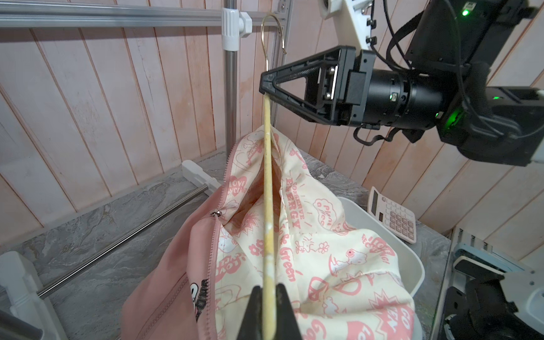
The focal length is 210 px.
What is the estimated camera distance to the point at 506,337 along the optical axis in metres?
0.310

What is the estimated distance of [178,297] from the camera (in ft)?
0.867

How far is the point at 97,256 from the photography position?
0.420 m

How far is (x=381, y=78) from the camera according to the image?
213 millimetres

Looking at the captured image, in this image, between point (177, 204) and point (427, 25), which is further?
point (177, 204)

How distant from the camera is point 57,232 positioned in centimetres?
45.6

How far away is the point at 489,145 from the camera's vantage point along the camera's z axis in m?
0.207

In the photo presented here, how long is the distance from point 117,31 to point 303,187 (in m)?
0.492

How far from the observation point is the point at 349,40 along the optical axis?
0.235 m

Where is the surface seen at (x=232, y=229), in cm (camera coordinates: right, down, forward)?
(-5.0, 7.2, 26.8)

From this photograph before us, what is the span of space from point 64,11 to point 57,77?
125 mm

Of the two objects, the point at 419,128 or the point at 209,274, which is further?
the point at 419,128

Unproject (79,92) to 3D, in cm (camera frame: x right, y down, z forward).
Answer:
(-39.3, -14.9, 43.4)

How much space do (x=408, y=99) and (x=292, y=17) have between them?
2.132 feet

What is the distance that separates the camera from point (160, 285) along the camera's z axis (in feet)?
0.923

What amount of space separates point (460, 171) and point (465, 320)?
0.362m
